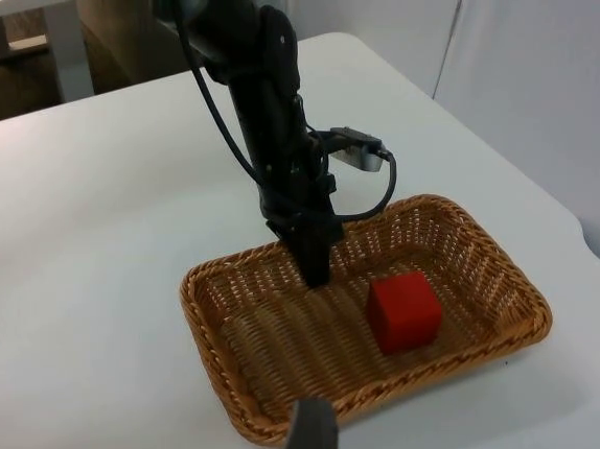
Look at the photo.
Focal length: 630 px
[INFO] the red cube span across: 69 millimetres
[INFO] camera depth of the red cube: 570 millimetres
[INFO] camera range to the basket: 607 millimetres
